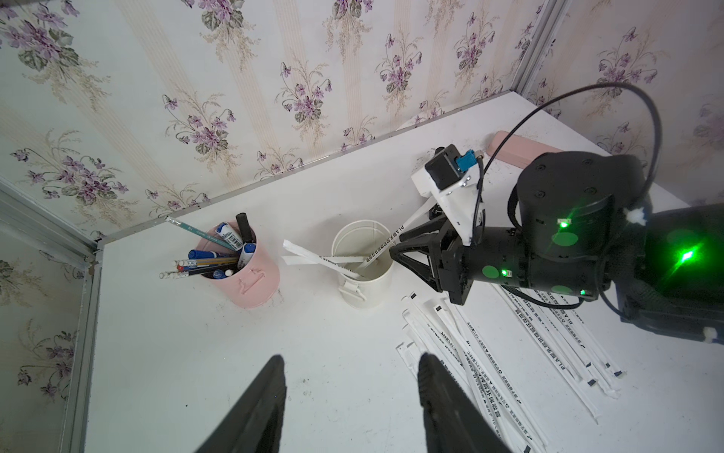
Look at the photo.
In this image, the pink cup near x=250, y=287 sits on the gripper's left.
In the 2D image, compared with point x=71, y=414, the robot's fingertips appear higher.
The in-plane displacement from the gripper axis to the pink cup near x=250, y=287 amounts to 16.1 cm left and 16.5 cm down.
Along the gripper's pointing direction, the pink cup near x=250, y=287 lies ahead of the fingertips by 23.9 cm.
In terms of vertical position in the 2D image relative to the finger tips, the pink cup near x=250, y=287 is further up.
